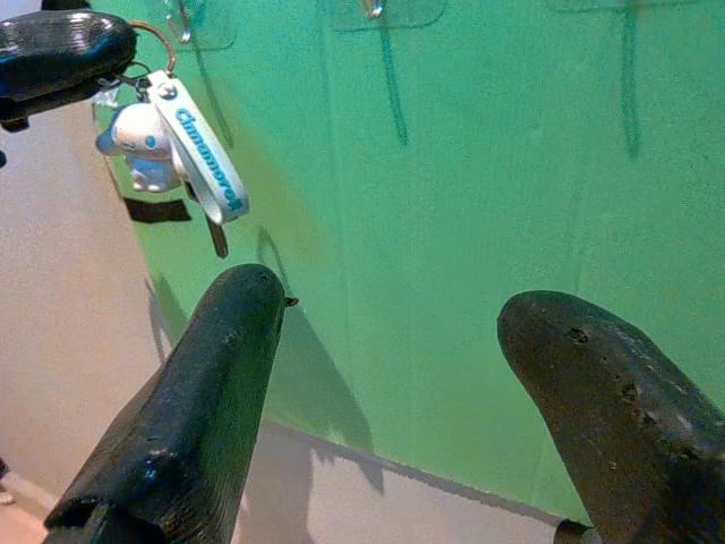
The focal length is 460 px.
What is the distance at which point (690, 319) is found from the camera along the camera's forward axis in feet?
0.672

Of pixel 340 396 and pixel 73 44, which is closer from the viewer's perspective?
pixel 73 44

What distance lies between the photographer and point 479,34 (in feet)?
0.613

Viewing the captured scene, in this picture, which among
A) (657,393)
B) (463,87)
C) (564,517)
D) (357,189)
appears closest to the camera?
(657,393)

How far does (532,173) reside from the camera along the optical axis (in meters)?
0.204

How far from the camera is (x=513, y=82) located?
0.190 meters

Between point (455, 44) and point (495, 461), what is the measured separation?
251mm

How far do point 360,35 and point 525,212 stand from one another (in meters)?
0.110

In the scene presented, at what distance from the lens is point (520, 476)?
29.8cm

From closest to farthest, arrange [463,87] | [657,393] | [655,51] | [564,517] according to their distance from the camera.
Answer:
[657,393], [655,51], [463,87], [564,517]

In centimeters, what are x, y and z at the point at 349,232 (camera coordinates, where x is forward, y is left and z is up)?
(26.3, 0.7, 1.9)

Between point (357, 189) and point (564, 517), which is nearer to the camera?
point (357, 189)

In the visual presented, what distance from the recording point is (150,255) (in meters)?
0.354

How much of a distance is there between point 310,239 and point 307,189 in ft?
0.104

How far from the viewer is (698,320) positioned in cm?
20.4

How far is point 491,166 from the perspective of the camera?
21.1 centimetres

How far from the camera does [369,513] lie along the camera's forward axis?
0.406 m

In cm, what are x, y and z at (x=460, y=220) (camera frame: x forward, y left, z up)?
(23.0, -4.9, 2.3)

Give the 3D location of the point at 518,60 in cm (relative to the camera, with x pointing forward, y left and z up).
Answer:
(18.6, -6.3, 8.3)

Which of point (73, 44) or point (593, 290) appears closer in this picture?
point (73, 44)

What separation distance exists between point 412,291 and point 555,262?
0.259 feet

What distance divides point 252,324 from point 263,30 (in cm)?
19.2

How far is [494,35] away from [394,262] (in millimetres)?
122
